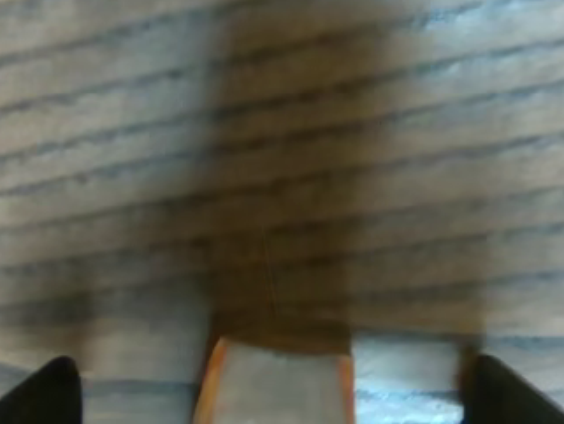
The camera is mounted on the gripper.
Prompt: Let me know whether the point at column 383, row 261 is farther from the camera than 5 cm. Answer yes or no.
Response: yes

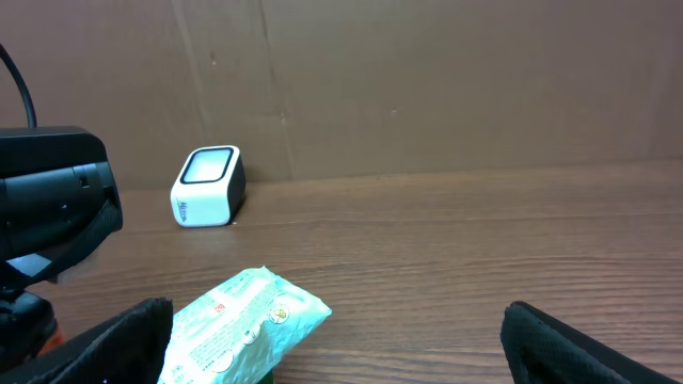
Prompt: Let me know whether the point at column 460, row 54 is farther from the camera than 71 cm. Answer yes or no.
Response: no

